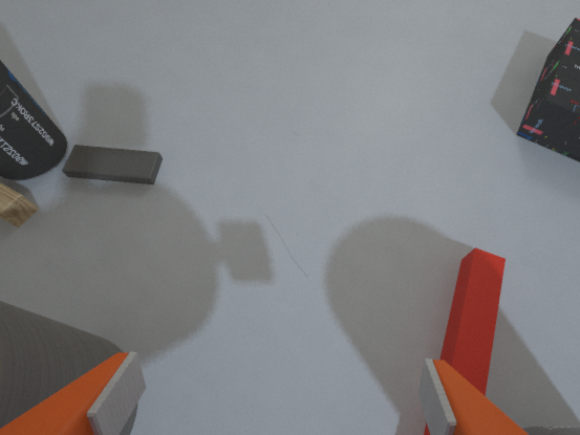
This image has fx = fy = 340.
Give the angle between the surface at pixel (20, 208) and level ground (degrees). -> 90
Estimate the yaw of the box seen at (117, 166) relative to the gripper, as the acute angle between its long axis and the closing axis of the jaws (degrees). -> 3
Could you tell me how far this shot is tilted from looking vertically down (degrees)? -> 29
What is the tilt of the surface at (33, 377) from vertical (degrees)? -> 0
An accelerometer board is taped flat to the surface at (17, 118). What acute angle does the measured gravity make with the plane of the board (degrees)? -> 0
